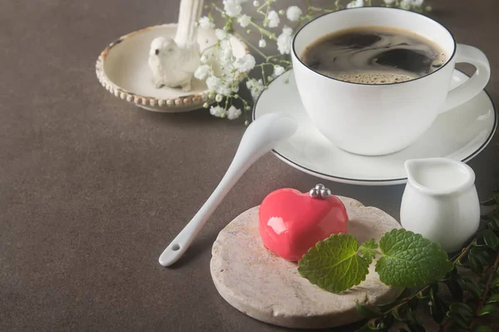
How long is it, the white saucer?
End to end, the white saucer spans about 15.1 centimetres.
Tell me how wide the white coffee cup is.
The physical width of the white coffee cup comes out to 8.9 centimetres.
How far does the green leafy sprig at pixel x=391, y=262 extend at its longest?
The longest measurement of the green leafy sprig at pixel x=391, y=262 is around 7.7 centimetres.
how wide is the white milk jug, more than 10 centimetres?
No
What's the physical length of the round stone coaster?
The length of the round stone coaster is about 10.1 centimetres.
